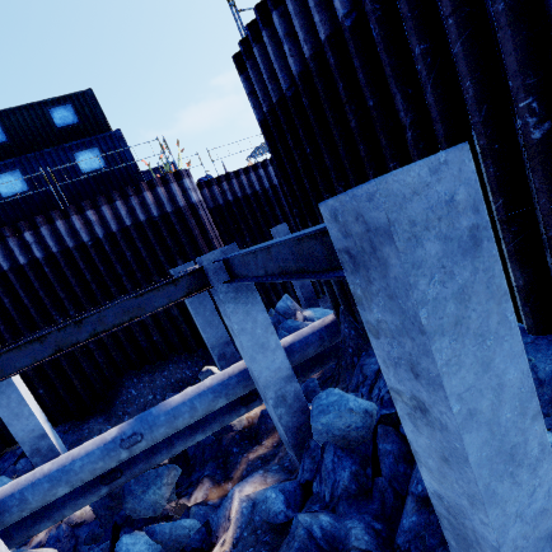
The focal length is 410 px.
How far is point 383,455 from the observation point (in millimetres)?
5062

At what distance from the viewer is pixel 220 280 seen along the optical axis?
22.0 ft

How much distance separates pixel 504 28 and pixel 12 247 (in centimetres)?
1506

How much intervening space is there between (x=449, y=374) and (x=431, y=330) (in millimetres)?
272

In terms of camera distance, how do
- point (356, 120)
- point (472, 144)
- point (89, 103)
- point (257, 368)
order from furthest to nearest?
point (89, 103) > point (257, 368) > point (356, 120) > point (472, 144)

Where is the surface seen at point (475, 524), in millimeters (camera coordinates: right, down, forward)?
(1238, 1547, 2243)

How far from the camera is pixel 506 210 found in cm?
410

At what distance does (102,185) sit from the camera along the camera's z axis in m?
17.7

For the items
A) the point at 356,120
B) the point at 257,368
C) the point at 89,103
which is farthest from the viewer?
the point at 89,103

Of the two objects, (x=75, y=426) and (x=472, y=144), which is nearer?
(x=472, y=144)

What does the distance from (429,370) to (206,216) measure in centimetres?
1511

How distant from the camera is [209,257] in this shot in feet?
21.8

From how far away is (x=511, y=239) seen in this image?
4142 mm

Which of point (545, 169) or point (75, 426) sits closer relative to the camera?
point (545, 169)

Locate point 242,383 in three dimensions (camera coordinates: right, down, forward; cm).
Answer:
(-70, 237, 876)

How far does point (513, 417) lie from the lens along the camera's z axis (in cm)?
215

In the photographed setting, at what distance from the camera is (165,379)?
49.1 feet

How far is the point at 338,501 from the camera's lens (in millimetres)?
5214

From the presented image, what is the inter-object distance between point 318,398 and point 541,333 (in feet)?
11.1

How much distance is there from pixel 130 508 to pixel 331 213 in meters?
9.03

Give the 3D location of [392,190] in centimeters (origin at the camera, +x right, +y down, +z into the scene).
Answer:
(55, -39, 191)

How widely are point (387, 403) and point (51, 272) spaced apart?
12953 mm

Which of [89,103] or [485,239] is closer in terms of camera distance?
[485,239]
